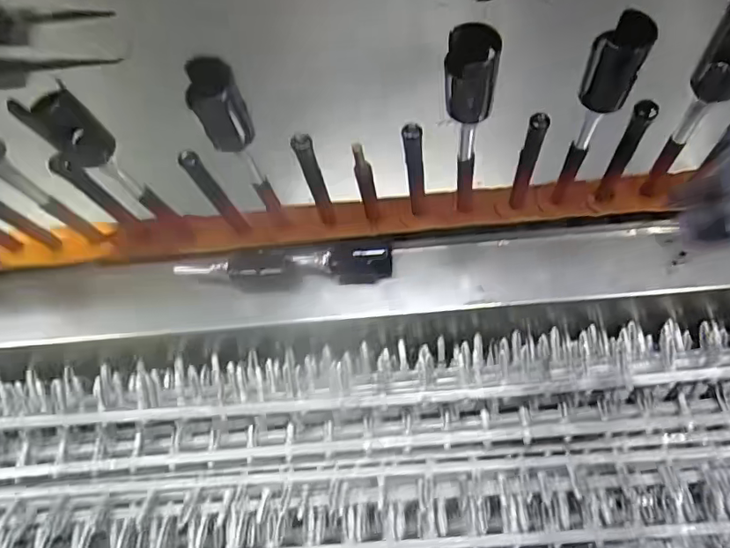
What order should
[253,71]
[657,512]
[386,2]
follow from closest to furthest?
[657,512] → [386,2] → [253,71]

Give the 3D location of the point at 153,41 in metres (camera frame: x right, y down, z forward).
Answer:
(-0.386, -0.429, 1.068)

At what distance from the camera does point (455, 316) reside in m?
0.663

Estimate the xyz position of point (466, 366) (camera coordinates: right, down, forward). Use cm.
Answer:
(12.1, 10.8, 59.5)

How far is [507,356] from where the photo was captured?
596 mm

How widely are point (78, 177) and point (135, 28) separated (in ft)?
2.138

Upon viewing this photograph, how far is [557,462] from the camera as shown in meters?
0.564

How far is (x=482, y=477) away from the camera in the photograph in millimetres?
574

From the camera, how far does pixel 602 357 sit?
58.9cm

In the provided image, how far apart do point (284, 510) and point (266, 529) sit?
1.23 inches

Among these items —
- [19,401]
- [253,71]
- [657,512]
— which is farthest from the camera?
[253,71]

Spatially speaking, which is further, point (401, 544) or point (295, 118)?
point (295, 118)

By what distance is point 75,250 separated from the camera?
2.148 feet

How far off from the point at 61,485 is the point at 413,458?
1.373 feet

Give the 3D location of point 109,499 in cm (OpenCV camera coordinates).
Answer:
(-29.8, 26.9, 64.3)

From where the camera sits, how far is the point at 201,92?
0.427 meters

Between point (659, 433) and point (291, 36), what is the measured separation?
0.947 meters

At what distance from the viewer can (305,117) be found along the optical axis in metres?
1.152

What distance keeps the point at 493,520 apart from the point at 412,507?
9.6cm

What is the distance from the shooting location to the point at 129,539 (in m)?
0.629

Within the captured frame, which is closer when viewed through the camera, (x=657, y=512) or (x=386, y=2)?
(x=657, y=512)

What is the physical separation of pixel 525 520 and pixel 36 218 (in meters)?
0.621

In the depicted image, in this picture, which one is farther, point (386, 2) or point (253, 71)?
point (253, 71)
